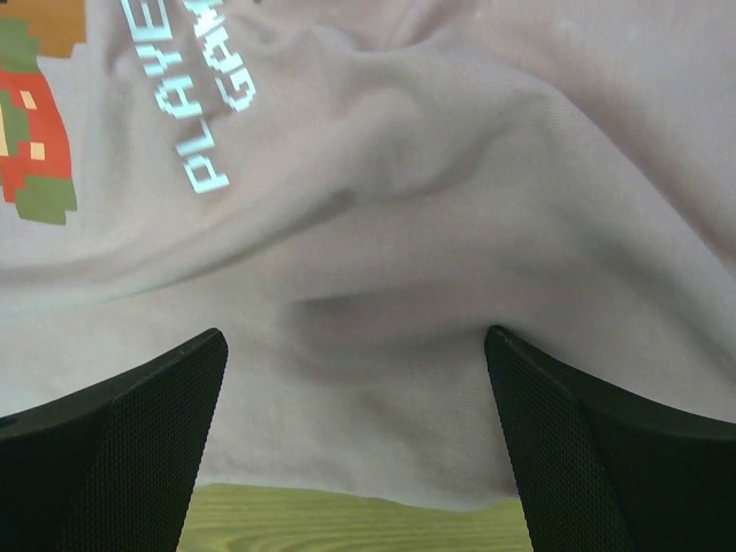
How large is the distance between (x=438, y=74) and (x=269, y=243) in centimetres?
7.6

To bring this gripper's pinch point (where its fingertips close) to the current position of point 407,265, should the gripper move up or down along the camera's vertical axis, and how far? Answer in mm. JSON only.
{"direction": "up", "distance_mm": 24}

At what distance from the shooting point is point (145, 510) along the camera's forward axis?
97 millimetres

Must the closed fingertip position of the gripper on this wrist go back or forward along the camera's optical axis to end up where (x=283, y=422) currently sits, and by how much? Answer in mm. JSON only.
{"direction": "forward", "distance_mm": 27}

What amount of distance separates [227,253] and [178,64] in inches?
2.57

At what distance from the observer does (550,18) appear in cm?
12.3

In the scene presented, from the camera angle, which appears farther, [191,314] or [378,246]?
[191,314]

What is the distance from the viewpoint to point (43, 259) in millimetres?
191

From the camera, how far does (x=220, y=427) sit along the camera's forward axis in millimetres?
182

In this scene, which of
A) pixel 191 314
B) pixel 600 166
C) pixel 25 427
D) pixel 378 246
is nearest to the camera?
pixel 25 427

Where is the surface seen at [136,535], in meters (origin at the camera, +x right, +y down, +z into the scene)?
(-0.049, 0.054, 0.094)

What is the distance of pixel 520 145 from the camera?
13.0 cm

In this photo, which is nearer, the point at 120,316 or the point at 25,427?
the point at 25,427

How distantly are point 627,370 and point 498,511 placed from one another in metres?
0.071

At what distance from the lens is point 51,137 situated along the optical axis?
18.0 centimetres

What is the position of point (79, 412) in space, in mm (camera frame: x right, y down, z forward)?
(-53, 24, 82)

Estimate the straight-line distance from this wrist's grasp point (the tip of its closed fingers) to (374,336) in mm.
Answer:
9

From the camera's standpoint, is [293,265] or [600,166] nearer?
[600,166]

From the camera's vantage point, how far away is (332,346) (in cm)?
16.0

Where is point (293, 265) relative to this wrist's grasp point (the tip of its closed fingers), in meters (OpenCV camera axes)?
(-0.021, -0.024, 0.007)

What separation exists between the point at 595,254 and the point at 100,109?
0.181 meters

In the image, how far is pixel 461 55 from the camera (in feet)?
0.421

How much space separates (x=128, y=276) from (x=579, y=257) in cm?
16.3

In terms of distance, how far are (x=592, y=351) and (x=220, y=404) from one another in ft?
0.453

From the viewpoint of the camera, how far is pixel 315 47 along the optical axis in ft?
0.469

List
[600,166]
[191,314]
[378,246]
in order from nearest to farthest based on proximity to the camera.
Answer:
[600,166]
[378,246]
[191,314]

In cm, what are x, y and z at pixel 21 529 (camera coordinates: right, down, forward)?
(-5.2, 3.7, 6.6)
